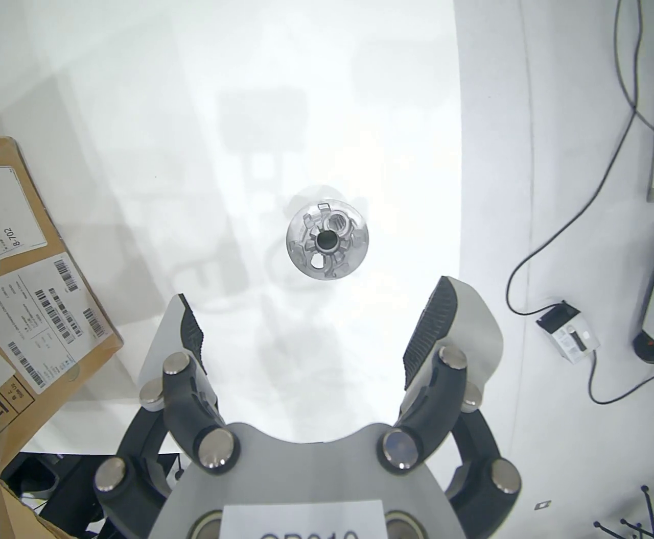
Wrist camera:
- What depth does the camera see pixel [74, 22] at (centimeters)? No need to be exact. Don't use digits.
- Sixteen centimetres
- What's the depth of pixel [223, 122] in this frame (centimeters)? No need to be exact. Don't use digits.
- Nineteen centimetres
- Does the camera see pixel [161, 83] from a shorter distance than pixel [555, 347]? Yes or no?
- Yes
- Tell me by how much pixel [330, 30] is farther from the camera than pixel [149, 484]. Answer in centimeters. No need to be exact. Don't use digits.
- Ten centimetres
